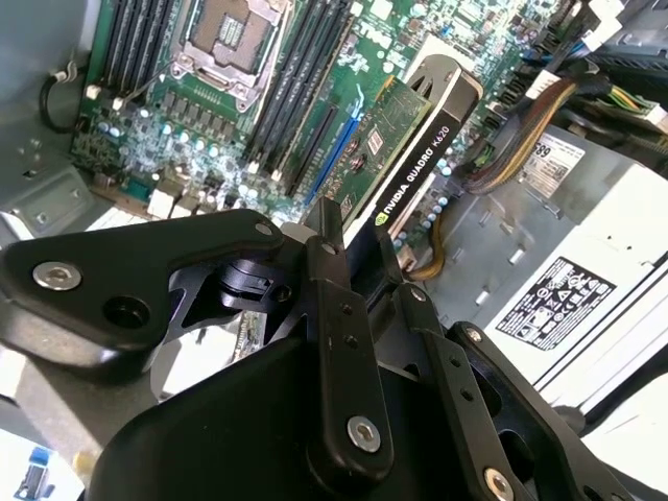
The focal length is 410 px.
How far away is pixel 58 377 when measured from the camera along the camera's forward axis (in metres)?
0.063

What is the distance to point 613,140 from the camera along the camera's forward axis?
11.97 inches

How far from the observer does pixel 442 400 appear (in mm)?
79

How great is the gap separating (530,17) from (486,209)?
0.152 meters

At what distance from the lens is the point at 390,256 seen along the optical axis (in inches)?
5.69

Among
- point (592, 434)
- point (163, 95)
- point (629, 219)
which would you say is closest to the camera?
point (629, 219)

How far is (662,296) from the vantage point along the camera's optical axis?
1.596ft

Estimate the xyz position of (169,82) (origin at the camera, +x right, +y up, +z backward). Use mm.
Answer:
(-132, 135, -331)

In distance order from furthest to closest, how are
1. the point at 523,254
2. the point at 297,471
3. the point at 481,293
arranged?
the point at 481,293 → the point at 523,254 → the point at 297,471

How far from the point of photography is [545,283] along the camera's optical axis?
0.863 feet

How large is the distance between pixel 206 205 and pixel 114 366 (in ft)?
1.086

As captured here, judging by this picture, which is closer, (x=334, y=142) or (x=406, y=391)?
(x=406, y=391)

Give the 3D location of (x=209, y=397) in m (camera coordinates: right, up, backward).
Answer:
(-0.019, -0.023, -0.065)

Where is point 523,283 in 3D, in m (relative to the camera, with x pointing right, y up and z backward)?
(0.123, -0.022, -0.265)

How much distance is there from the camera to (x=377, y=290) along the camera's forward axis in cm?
13.5

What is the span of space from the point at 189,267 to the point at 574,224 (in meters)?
0.239

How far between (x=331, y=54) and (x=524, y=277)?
22.1 cm

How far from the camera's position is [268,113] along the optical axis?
342 millimetres

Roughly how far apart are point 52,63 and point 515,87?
0.349 meters

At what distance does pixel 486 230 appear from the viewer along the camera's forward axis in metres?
0.326

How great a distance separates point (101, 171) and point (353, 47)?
24.1 centimetres

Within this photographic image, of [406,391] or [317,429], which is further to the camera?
[406,391]

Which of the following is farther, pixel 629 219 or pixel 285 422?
pixel 629 219
